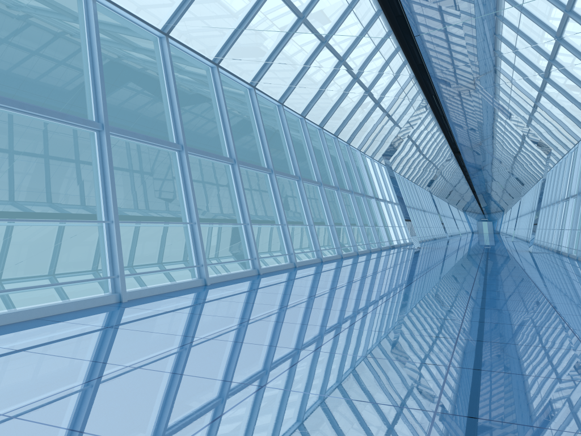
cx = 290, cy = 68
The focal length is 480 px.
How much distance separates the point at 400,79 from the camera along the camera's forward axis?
9241 mm

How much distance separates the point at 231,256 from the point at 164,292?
94.6 feet

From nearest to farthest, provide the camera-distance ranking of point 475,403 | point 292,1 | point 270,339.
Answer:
point 475,403 → point 270,339 → point 292,1

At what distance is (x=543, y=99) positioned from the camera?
39.4 feet

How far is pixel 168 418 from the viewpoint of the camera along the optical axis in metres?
2.41

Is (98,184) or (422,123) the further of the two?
(98,184)

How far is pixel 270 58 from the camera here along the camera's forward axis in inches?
381

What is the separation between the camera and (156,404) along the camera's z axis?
8.52 ft

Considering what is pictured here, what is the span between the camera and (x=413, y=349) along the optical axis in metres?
3.84

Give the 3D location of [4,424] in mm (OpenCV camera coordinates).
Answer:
(-1374, 1712, 2306)

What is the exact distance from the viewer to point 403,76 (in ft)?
29.4

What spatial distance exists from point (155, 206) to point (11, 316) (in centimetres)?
3916

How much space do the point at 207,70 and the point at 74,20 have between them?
19.6 meters

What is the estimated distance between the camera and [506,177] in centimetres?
3008

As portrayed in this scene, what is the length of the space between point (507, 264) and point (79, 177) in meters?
43.9

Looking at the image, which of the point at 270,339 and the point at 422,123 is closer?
the point at 270,339

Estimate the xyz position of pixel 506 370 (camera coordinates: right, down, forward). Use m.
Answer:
(1.49, 2.09, 3.32)

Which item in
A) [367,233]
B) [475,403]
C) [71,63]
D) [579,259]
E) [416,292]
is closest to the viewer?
[475,403]

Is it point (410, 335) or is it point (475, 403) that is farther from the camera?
point (410, 335)

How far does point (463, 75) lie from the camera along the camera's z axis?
9.06 meters

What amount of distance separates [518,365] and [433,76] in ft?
19.1

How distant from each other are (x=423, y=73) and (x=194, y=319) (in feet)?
19.4

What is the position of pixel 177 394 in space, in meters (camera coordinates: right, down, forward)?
(-0.64, 1.87, 2.75)
